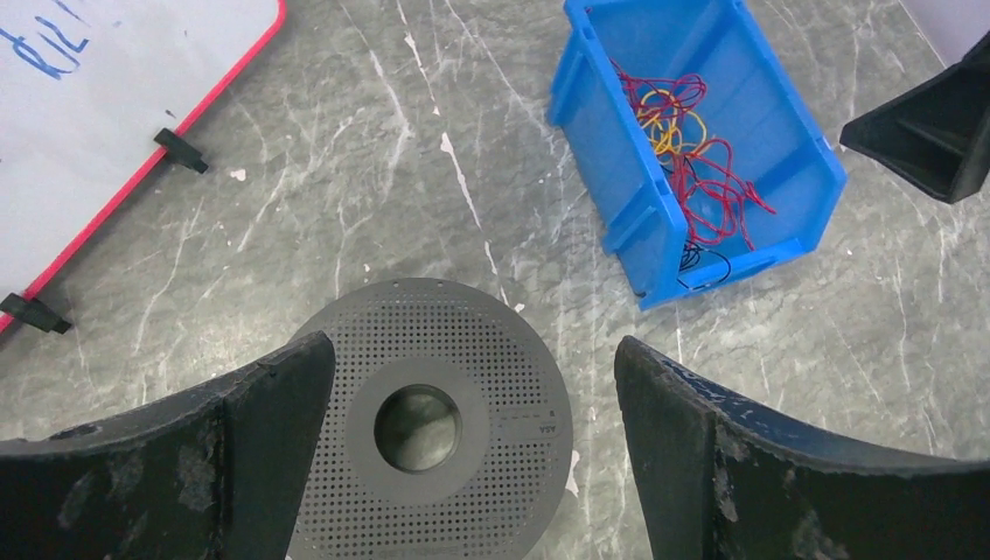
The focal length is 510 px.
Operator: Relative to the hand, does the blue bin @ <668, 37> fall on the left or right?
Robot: Right.
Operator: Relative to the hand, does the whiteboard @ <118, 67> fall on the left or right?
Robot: Left.
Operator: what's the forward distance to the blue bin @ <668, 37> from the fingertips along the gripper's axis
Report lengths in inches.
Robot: Around 14.5 inches.
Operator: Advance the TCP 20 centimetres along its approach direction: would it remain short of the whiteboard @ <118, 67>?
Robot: Yep.
